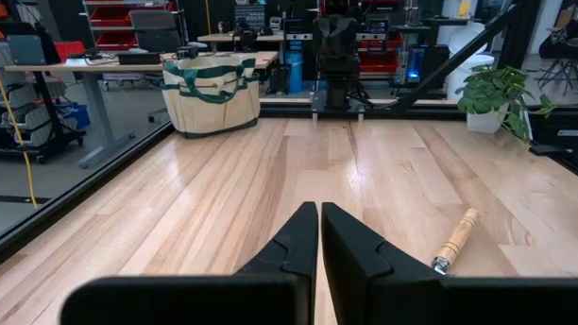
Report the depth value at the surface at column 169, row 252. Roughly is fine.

331 mm.

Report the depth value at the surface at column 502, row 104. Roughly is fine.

559 mm.

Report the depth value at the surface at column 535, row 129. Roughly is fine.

673 mm.

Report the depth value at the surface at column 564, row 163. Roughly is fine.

503 mm.

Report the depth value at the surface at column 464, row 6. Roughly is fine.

3456 mm.

